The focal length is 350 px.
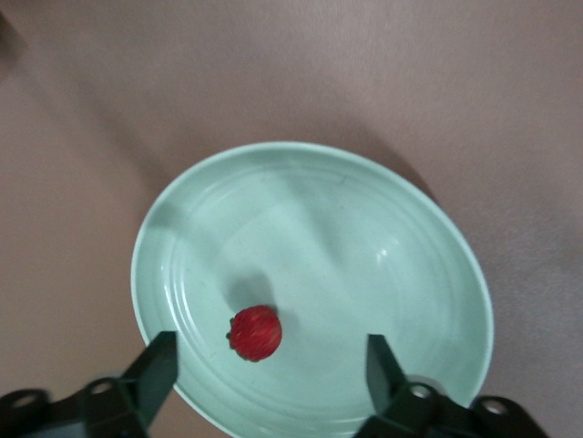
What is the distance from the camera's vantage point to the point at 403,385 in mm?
112

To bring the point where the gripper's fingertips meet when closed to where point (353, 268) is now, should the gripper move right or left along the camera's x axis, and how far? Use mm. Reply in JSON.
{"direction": "right", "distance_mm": 44}

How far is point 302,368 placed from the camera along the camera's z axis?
22.7 centimetres

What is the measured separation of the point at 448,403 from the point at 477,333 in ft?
0.248

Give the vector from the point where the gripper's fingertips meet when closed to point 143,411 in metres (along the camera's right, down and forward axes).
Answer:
(-0.040, 0.001, -0.047)

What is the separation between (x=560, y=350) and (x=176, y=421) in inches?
10.72

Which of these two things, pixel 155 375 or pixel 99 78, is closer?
pixel 155 375

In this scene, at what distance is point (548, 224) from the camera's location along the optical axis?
0.170 m

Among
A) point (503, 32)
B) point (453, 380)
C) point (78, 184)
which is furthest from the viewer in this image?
point (78, 184)

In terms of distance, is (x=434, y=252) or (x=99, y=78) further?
(x=99, y=78)

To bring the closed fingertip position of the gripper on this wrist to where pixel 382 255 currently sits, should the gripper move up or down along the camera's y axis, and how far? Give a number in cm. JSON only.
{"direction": "up", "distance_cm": 4.5}

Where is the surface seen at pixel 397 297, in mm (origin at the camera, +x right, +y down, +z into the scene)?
(58, 42, 197)

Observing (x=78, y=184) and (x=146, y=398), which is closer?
(x=146, y=398)

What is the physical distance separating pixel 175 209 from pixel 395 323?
14.0 cm

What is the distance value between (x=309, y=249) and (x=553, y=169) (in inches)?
4.91

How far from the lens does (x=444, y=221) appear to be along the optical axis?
0.153 meters

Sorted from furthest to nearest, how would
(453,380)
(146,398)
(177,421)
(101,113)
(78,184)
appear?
(177,421)
(78,184)
(101,113)
(453,380)
(146,398)

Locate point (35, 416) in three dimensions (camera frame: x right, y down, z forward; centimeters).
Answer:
(-6.9, 5.2, 9.4)

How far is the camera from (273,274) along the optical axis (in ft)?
0.696

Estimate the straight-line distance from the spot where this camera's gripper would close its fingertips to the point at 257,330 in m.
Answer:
0.038

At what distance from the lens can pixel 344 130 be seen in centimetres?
17.8

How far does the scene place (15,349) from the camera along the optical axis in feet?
0.994

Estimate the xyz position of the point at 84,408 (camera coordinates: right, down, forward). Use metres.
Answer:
(-0.059, 0.052, 0.098)

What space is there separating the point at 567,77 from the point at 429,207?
0.261 feet

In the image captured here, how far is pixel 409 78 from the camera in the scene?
0.538 feet

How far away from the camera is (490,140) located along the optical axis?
0.538ft

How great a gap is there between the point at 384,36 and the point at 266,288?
149mm
